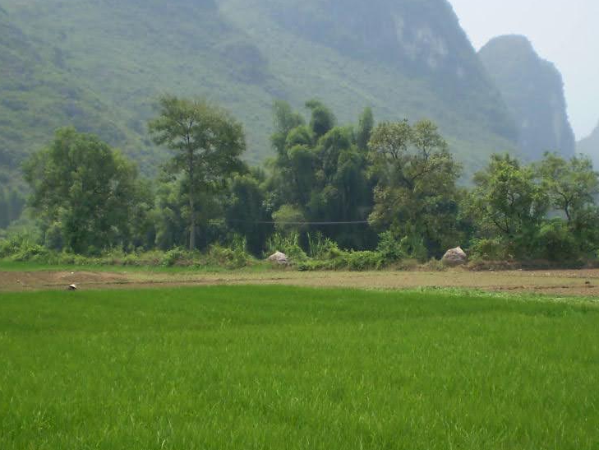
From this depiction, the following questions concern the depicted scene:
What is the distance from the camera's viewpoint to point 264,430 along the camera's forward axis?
4.01m

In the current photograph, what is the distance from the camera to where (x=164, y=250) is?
162ft

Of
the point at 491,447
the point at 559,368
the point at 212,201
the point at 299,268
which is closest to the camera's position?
the point at 491,447

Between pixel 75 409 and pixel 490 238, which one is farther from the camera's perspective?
pixel 490 238

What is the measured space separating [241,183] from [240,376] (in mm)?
45705

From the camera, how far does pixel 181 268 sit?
36981 millimetres

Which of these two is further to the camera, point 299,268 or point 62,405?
point 299,268

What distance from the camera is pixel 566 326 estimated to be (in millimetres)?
10045

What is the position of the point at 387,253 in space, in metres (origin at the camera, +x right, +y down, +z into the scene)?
(5.98, 1.94, 37.98)

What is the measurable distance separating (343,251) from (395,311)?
25.0 meters

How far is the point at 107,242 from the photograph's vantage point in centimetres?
4414

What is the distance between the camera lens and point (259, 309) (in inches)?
542

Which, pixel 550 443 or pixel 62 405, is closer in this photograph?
pixel 550 443

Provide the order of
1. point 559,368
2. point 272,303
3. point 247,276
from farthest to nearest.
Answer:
point 247,276 > point 272,303 > point 559,368

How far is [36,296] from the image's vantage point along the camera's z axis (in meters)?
16.7

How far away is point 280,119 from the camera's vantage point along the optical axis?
2191 inches

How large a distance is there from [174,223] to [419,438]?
47.9 m

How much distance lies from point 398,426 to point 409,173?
3705cm

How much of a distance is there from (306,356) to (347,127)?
43.5 m

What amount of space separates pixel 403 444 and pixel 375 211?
37.5 meters

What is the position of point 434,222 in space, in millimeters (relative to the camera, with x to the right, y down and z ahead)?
(9636, -181, 39853)

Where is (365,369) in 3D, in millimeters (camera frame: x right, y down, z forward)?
(760, 1652, 6456)

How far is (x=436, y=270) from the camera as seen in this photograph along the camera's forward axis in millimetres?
34309
